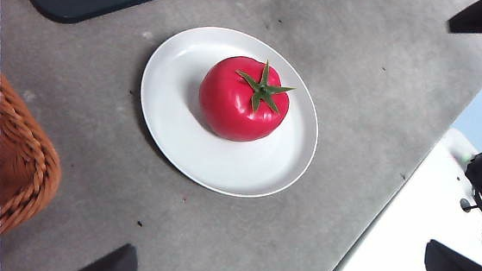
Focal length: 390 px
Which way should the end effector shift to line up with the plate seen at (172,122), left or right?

Easy: left.

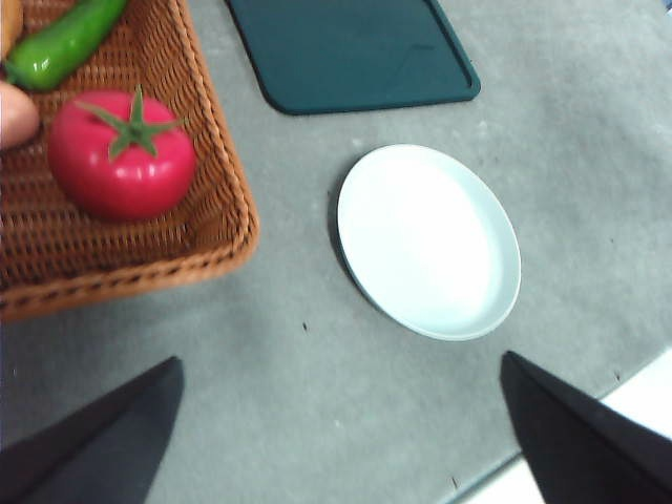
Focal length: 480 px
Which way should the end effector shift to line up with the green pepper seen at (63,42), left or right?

Easy: left.

